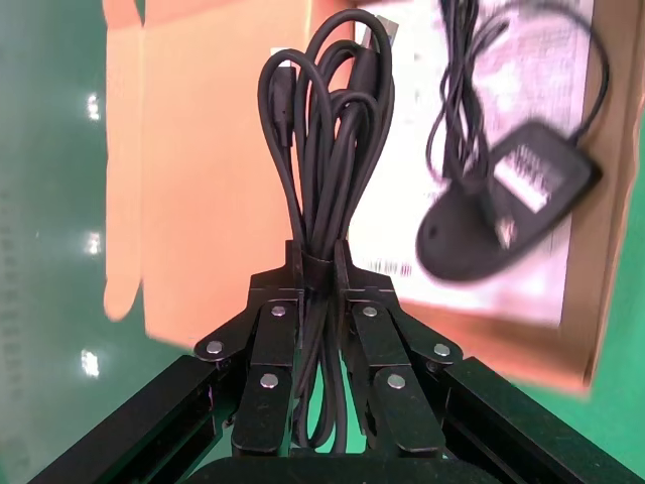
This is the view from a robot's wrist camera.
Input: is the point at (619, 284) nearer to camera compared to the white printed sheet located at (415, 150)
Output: yep
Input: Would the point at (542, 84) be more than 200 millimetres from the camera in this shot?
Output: yep
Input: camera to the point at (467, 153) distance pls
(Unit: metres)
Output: roughly 0.276 metres
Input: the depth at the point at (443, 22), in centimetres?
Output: roughly 27.7 centimetres
